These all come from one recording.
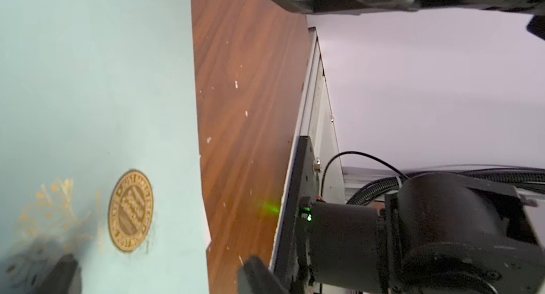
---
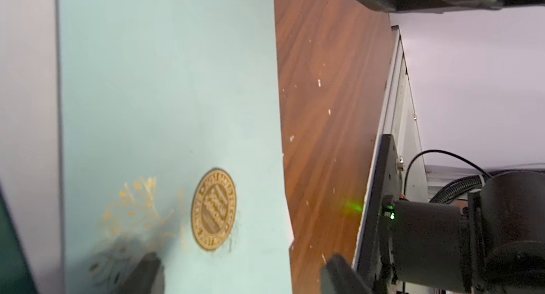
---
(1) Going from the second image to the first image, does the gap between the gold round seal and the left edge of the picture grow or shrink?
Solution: shrink
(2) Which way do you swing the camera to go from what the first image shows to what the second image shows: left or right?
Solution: left
